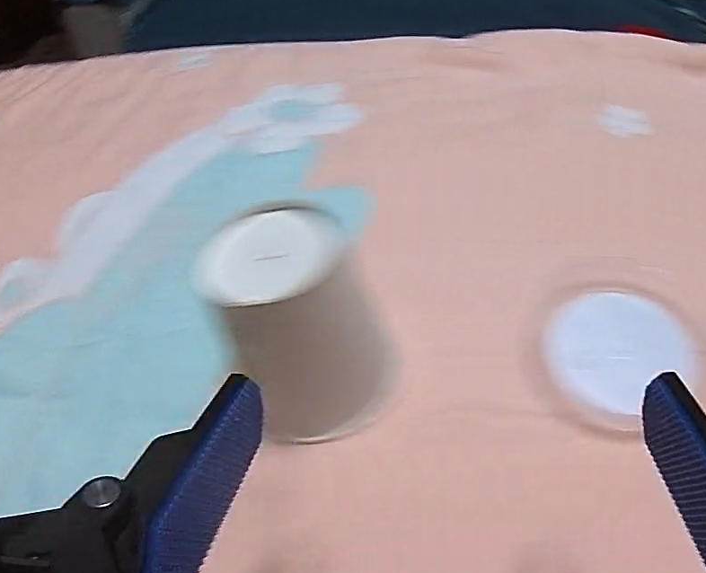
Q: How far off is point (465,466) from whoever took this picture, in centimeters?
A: From where the picture was taken, point (465,466) is about 21.8 centimeters away.
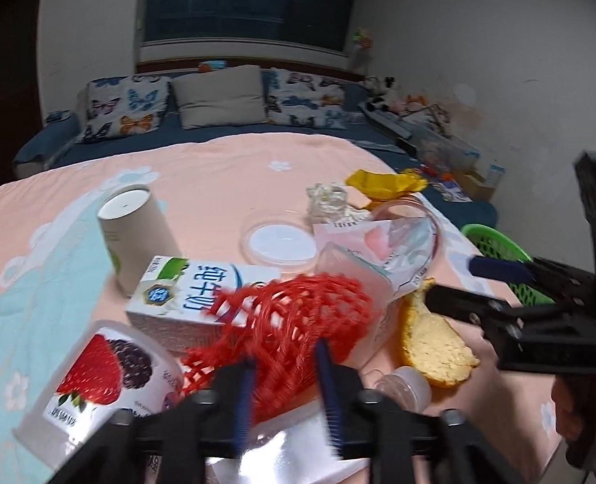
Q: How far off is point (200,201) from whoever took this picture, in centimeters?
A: From where the picture was taken, point (200,201) is about 35.3 centimeters away.
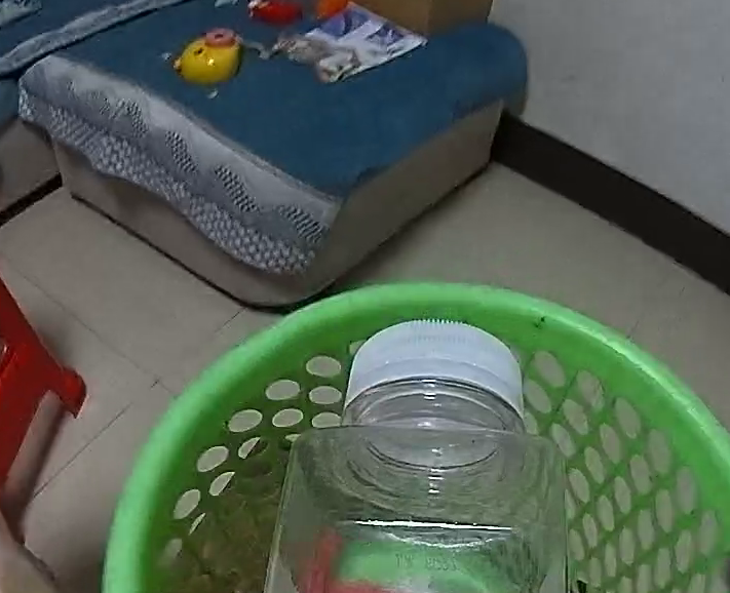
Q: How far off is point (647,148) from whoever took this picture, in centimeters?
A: From where the picture was taken, point (647,148) is about 127.4 centimeters away.
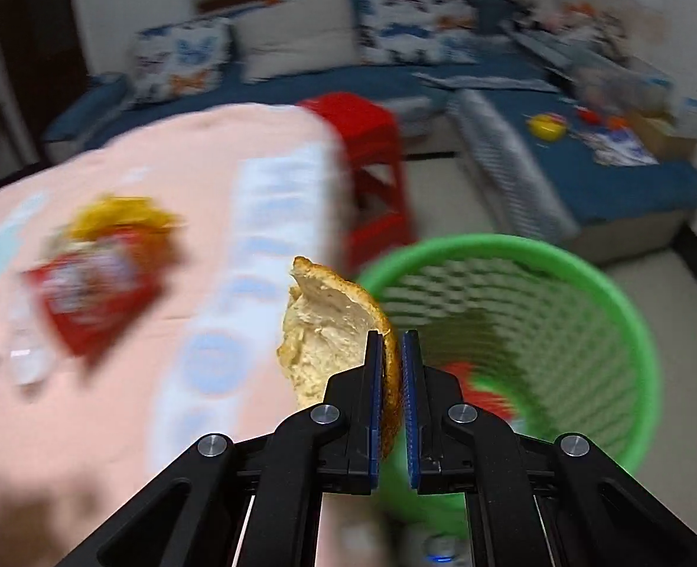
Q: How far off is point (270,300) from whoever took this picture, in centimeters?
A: From where the picture was taken, point (270,300) is about 27.1 centimeters away.
